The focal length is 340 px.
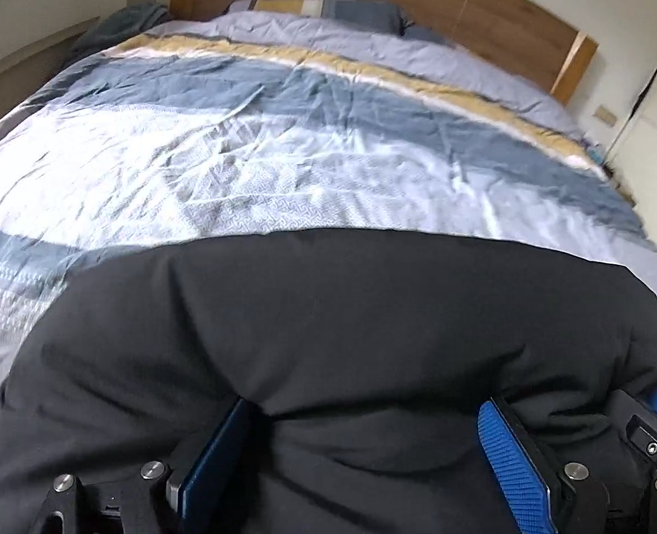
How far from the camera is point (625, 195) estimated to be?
1210mm

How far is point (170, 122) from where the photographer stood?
0.451 metres

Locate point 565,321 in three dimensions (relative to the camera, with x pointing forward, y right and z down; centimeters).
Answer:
(10.4, 8.8, 1.8)

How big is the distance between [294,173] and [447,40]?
1.206m

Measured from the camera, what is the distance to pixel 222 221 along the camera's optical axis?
0.322 meters

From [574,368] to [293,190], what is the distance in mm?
331

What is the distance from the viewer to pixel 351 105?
61.0cm

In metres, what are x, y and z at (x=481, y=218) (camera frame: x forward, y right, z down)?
(0.432, 0.206, -0.070)

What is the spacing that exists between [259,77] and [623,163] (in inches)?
75.15

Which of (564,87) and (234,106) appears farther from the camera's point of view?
(564,87)

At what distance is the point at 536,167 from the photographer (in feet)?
2.173

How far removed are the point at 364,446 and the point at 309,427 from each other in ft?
0.064

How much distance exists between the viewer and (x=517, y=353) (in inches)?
3.97

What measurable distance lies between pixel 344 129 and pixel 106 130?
1.253 feet

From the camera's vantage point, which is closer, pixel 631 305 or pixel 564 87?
pixel 631 305

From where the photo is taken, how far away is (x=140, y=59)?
2.256 ft

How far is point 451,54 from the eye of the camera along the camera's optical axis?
98.5cm

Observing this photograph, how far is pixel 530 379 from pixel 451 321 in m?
0.038

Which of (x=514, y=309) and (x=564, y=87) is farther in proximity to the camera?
(x=564, y=87)

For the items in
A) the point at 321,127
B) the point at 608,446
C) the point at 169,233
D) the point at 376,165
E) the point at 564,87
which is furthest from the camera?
the point at 564,87

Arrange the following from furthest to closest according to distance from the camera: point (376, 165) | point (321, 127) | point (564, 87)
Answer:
point (564, 87), point (321, 127), point (376, 165)

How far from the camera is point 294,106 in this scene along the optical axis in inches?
21.80

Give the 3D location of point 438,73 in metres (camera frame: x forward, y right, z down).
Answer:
(0.960, 0.336, -0.649)
